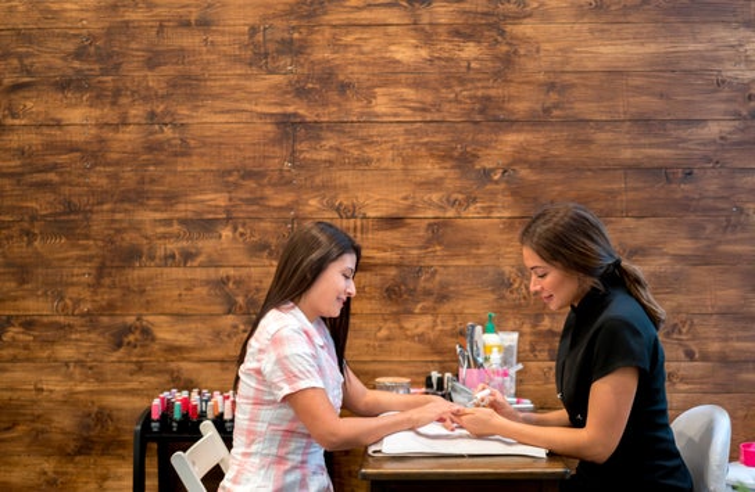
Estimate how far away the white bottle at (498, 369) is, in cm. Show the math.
Endpoints: (497, 347), (502, 394)
Real span ≈ 15.5 cm
Apparent span = √((502 - 497)² + (394 - 347)²) = 47 px
Focal length ≈ 800 px
Distance = focal length × real span / apparent span = 800 × 15.5 / 47 = 263.8 cm
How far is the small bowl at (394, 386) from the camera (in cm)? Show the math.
Endpoints: (374, 383), (411, 386)
Real span ≈ 12.7 cm
Apparent span = √((411 - 374)² + (386 - 383)²) = 37 px
Distance = focal length × real span / apparent span = 800 × 12.7 / 37 = 274.6 cm
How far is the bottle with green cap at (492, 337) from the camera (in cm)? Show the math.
Endpoints: (491, 312), (493, 368)
Real span ≈ 19.2 cm
Apparent span = √((493 - 491)² + (368 - 312)²) = 56 px
Distance = focal length × real span / apparent span = 800 × 19.2 / 56 = 274.3 cm
